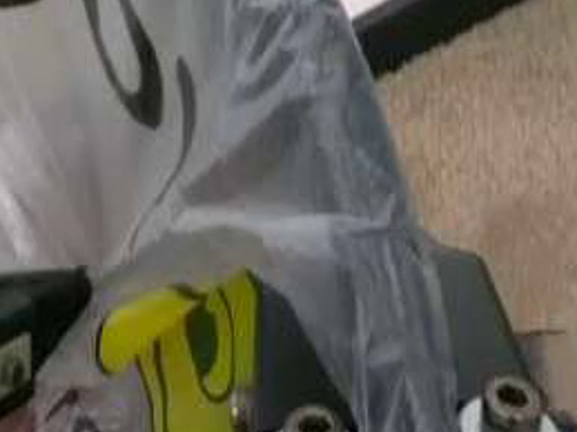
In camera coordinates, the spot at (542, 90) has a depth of 0.55 metres.
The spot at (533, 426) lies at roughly 0.09 metres from the camera.
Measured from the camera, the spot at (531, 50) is 0.57 metres away.
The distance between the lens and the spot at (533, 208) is 0.51 metres.
